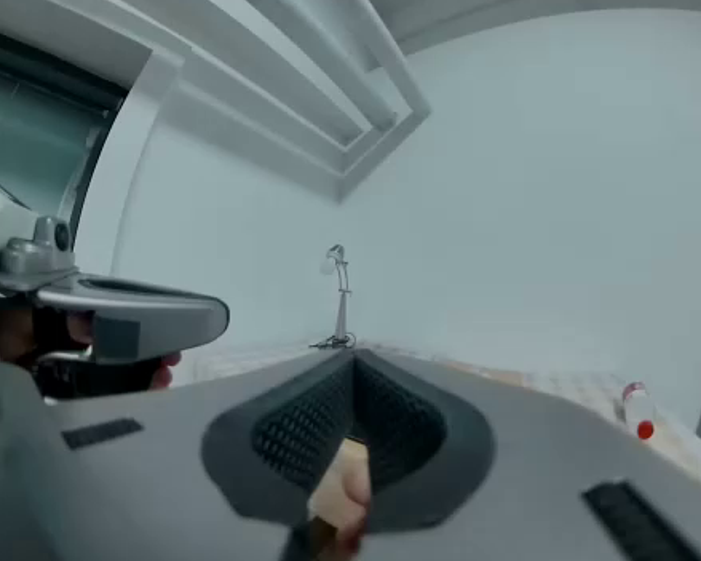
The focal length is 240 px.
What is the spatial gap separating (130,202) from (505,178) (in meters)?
1.290

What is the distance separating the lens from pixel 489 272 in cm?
81.7

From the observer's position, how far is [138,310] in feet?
0.294

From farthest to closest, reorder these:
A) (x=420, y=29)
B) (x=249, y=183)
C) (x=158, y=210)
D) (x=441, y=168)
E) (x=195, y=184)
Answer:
(x=420, y=29) > (x=441, y=168) > (x=249, y=183) > (x=195, y=184) > (x=158, y=210)

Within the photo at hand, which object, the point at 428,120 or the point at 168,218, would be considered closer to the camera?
the point at 168,218

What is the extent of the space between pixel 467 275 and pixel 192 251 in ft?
3.211

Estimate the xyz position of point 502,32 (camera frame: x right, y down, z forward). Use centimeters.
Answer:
(80.3, -122.5, 69.6)

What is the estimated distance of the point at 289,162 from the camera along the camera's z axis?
99.1cm

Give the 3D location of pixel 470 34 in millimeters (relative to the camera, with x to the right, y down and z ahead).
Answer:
(671, -1300, 797)

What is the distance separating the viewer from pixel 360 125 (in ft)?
3.864

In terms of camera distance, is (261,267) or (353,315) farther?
(353,315)

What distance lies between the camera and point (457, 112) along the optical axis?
88.0 centimetres

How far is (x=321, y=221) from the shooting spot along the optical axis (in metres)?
1.176

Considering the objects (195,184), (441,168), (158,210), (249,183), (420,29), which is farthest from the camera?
(420,29)

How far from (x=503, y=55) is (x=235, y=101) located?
50.42 inches

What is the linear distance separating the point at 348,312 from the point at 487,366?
0.648 metres

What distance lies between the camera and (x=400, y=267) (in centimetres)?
103.5

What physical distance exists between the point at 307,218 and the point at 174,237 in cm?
59.4

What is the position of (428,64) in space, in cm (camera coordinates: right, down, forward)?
(44.4, -117.0, 95.7)

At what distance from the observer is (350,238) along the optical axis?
120.3cm

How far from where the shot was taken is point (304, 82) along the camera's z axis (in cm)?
85.2

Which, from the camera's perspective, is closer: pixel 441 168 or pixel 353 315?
pixel 441 168

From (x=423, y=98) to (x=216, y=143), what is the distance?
0.920 m
